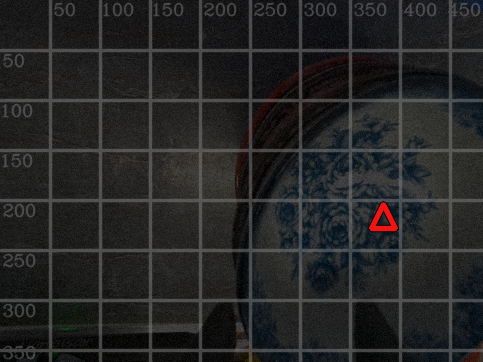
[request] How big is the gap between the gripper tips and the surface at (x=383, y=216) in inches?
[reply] About 3.0 inches.
